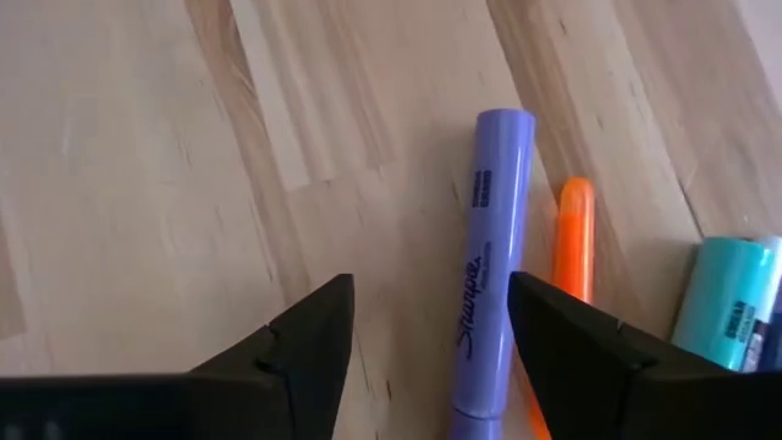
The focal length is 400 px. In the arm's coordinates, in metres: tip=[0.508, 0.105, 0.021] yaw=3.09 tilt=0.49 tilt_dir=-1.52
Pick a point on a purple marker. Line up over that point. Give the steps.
Purple marker: pixel (490, 269)
Going straight down, the gripper lands at: (433, 285)
Gap right in the image: about 0.017 m
Gap up in the image: about 0.005 m
Image right, in the arm's axes = (cos(yaw), sin(yaw)) = (cos(3.09), sin(3.09)) = (-0.999, 0.052)
Image up, in the arm's axes = (-sin(yaw), cos(yaw)) = (-0.052, -0.999)
Move = gap right * image right + gap up * image up = 0.017 * (-0.999, 0.052) + 0.005 * (-0.052, -0.999) = (-0.017, -0.004) m
Goal = tip + move = (0.508, 0.105) + (-0.017, -0.004) = (0.491, 0.101) m
Distance to move = sqrt((-0.017)^2 + (-0.004)^2) = 0.017 m
Lined up before moving (within 0.02 m)? 0.017 < 0.02, so yes
